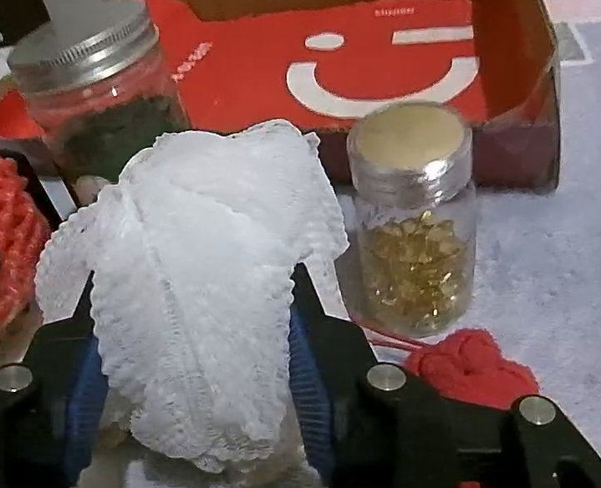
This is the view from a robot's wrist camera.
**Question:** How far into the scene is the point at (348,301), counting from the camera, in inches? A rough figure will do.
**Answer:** 8

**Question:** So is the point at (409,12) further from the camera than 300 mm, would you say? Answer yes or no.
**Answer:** yes

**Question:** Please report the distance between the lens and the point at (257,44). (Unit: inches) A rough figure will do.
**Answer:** 16

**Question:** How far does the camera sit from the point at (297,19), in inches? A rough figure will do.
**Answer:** 17

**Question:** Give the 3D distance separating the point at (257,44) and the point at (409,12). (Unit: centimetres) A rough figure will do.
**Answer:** 13

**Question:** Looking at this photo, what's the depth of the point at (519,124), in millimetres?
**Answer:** 199

